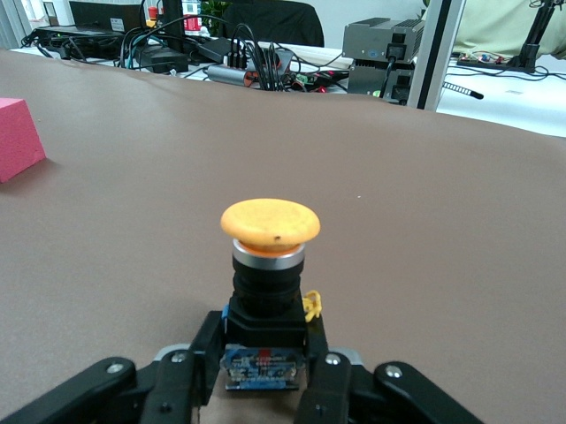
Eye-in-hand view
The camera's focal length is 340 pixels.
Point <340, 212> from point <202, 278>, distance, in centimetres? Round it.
roughly 13 centimetres

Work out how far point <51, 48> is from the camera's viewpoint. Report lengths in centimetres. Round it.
roughly 90 centimetres

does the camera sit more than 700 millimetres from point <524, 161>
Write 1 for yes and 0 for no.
0

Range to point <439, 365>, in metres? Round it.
roughly 0.17 metres

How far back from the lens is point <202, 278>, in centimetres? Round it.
roughly 21 centimetres

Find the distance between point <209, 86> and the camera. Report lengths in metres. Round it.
roughly 0.63 metres

